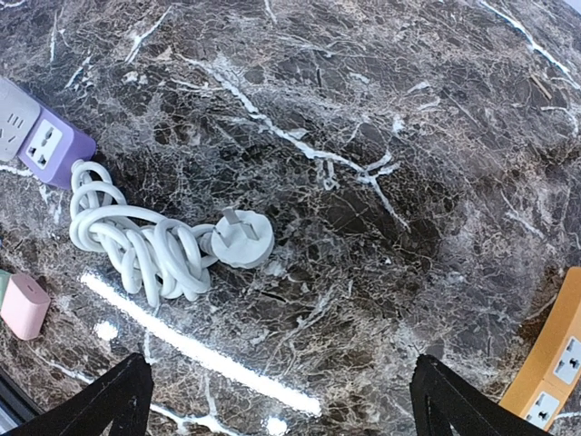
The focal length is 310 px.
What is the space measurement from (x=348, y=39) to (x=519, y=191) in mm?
188

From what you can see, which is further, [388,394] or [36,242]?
[36,242]

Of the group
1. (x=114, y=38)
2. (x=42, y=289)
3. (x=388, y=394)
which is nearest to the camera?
(x=388, y=394)

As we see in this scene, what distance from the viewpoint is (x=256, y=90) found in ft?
0.727

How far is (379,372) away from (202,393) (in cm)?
13.0

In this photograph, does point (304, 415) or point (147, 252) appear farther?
point (304, 415)

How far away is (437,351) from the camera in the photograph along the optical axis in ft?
0.644

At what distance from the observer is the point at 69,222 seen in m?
0.221

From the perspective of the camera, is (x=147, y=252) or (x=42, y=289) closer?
(x=147, y=252)

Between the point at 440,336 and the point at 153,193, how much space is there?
237mm

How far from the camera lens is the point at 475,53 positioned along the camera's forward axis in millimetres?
216

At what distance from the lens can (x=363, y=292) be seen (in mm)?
204

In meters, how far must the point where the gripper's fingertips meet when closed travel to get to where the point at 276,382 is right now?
0.125

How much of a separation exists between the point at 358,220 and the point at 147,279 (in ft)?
0.463

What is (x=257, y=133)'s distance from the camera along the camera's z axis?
0.716 ft

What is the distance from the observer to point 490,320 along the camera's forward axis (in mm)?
196

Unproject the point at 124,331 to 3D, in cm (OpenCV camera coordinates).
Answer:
(-12.2, 8.8, 21.0)

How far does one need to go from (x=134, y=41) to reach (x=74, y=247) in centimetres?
19.2

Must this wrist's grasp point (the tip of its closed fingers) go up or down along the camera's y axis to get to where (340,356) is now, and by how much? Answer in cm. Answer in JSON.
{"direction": "down", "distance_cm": 4.4}

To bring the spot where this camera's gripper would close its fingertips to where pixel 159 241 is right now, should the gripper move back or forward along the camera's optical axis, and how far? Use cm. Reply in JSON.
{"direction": "forward", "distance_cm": 7.4}

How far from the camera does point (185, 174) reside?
0.218 meters

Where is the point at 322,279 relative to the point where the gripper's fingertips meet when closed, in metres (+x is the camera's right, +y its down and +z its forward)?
(0.027, -0.011, 0.113)

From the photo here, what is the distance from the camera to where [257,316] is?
206 millimetres

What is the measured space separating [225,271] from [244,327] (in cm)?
4.1

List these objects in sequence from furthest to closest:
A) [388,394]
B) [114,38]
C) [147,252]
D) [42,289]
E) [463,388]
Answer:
1. [114,38]
2. [42,289]
3. [388,394]
4. [147,252]
5. [463,388]

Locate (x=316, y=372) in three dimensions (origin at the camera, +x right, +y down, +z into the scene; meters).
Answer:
(0.024, 0.108, 0.200)

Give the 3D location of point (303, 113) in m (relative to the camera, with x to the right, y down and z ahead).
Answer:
(0.016, -0.077, 0.218)
